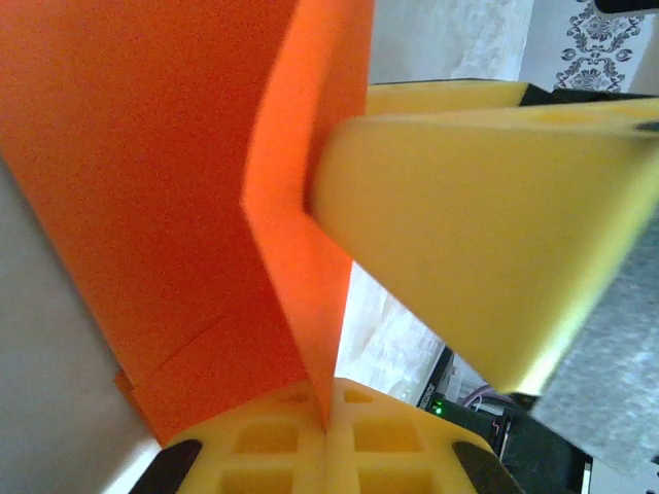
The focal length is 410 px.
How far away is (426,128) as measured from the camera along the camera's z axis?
4.7 cm

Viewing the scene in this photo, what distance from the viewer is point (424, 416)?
0.236 feet

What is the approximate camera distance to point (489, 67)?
0.303 metres

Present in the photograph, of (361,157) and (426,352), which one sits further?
(426,352)

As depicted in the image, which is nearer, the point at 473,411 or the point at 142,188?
the point at 142,188

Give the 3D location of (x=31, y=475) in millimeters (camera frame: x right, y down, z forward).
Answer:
(-47, 37, 65)

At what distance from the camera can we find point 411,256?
0.051m

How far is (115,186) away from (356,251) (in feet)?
0.132

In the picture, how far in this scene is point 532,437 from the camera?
0.346 meters

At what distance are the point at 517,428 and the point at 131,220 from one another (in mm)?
389

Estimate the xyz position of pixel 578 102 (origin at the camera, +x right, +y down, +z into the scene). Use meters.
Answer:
(0.067, -0.039, 0.105)

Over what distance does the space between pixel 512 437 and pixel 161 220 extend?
384 millimetres

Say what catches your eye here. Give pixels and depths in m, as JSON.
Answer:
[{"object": "paper plane", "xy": [155, 206], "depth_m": 0.070}]

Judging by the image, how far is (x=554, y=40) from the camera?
0.471 meters

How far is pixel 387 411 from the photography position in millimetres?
74

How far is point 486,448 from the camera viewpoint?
0.206ft

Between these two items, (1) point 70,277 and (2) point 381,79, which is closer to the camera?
(1) point 70,277

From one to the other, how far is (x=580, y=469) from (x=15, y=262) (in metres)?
0.401
